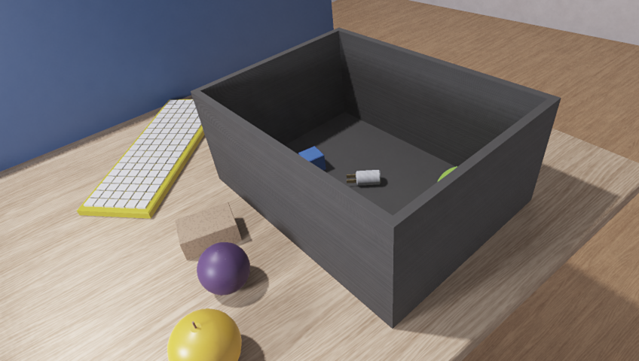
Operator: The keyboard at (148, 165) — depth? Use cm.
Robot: 76.8 centimetres
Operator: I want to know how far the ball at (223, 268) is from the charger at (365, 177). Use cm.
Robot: 26.9 centimetres
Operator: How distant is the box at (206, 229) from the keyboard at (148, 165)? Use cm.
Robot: 24.4 centimetres
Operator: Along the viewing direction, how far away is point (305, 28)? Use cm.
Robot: 110.4 centimetres
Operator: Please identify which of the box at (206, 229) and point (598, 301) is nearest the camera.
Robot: the box at (206, 229)
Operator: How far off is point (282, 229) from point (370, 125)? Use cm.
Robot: 30.3 centimetres
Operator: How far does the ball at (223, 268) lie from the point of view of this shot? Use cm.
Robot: 51.4 centimetres
